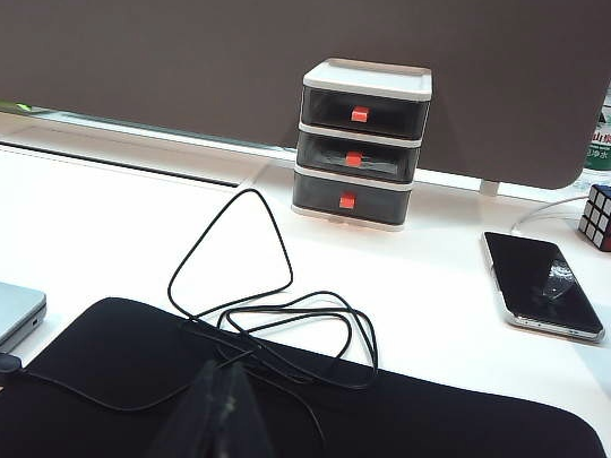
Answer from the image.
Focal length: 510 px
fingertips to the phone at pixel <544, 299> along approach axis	0.27 meters
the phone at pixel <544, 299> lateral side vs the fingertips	right
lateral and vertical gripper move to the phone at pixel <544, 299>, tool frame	right: 0.24 meters, then down: 0.24 meters
